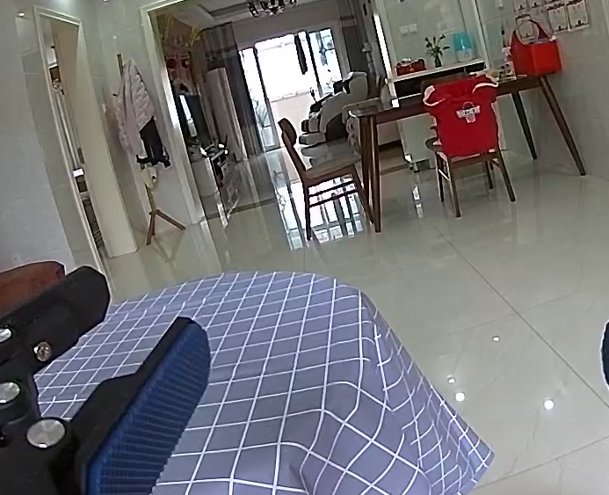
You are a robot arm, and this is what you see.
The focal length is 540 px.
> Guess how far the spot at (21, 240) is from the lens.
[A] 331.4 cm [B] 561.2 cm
A
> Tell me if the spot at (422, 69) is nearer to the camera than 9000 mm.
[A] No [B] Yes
B
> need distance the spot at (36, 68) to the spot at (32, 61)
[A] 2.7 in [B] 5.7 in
A
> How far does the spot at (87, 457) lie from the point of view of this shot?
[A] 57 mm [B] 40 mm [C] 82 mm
C
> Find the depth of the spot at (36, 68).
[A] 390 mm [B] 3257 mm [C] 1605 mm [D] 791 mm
B
